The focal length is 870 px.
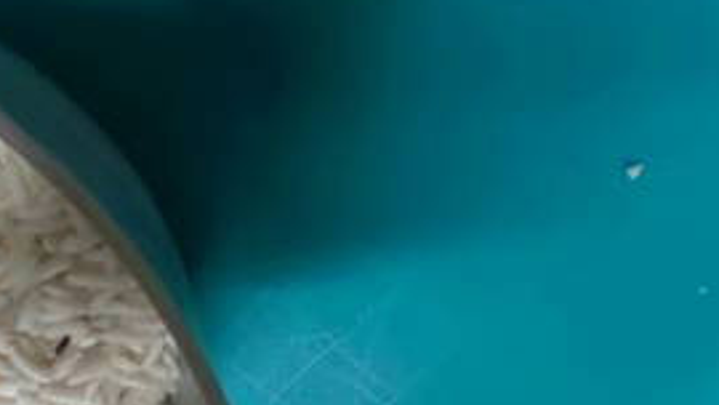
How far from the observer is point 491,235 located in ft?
0.40

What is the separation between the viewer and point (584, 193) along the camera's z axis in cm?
11.9

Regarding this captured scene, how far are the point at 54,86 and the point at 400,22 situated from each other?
45 millimetres

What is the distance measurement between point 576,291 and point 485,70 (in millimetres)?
34

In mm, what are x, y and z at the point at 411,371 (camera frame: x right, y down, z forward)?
(7, 24, 127)

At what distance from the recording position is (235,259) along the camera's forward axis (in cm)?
11.9

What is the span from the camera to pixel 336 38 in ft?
0.36

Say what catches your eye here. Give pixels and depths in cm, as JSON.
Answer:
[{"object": "teal tray", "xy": [653, 46], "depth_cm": 11.3}]

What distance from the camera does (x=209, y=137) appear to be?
0.11 m

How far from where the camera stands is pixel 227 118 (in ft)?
0.37

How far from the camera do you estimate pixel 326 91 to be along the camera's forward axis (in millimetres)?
112

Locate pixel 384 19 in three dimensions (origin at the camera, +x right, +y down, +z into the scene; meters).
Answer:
(0.003, -0.023, 0.109)

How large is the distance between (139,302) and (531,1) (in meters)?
0.06

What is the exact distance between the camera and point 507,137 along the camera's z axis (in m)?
0.12

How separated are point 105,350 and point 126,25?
4.2 centimetres
